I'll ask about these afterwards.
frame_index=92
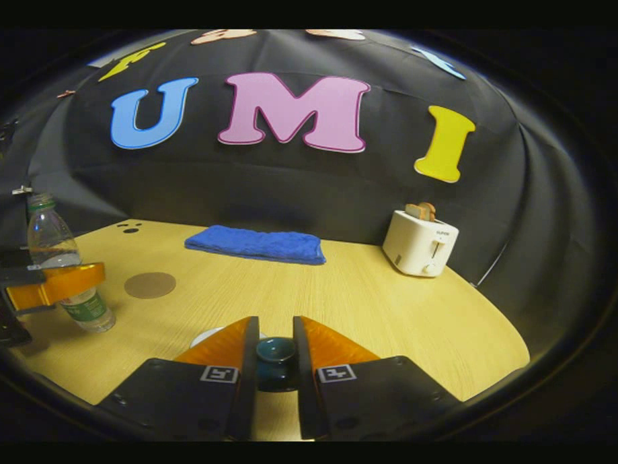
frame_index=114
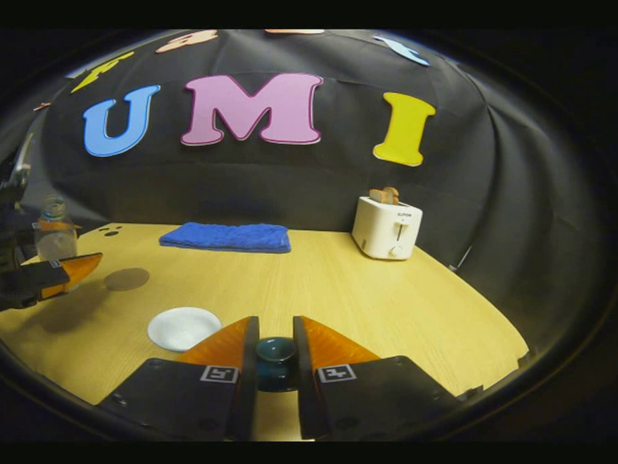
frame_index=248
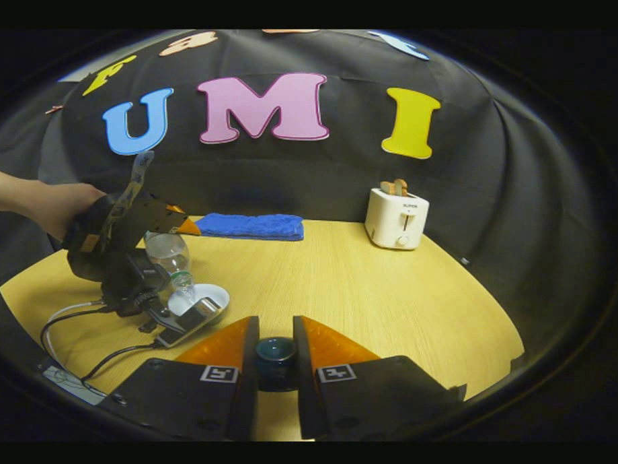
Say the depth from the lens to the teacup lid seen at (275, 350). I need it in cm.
about 9.4 centimeters
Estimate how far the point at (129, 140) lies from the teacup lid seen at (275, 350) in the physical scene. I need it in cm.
about 87.0 centimeters
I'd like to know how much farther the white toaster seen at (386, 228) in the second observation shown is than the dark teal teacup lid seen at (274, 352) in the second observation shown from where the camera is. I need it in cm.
about 34.8 centimeters
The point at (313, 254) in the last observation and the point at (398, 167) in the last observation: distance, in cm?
about 40.2 centimeters
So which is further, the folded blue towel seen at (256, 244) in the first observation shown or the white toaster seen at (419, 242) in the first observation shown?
the folded blue towel
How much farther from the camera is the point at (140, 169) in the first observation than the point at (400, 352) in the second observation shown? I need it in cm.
27.2 centimeters
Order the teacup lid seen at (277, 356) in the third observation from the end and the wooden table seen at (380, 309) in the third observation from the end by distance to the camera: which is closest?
the teacup lid
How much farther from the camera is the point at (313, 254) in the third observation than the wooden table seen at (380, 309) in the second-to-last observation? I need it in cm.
17.8 centimeters
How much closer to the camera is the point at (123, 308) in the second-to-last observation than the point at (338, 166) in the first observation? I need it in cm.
31.3 centimeters
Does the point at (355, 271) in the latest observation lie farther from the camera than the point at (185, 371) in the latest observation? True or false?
true
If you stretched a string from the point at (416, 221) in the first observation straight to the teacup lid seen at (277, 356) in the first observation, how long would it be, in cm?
about 44.2 centimeters
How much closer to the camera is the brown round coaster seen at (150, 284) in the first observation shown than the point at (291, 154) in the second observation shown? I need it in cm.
24.0 centimeters
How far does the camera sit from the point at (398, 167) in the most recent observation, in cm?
about 54.3 centimeters
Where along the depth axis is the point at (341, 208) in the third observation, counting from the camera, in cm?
about 64.9 centimeters
